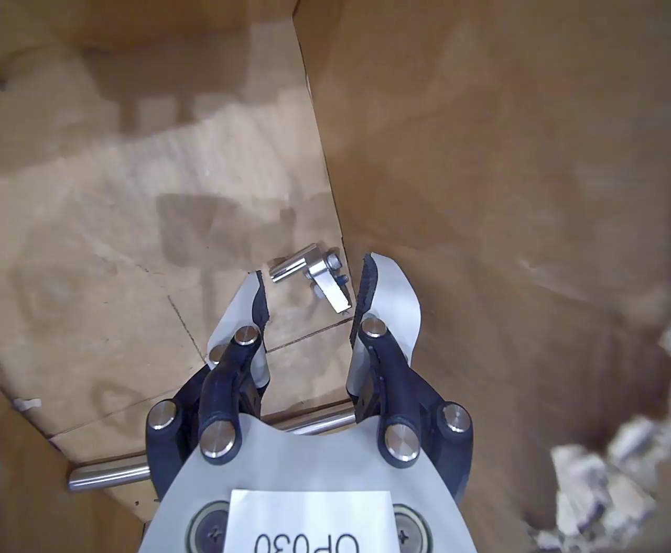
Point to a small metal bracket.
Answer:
[326,281]

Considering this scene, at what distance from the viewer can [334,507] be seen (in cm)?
5.8

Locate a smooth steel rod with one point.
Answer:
[107,475]

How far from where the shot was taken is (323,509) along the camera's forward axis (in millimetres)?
58

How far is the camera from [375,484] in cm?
6.2
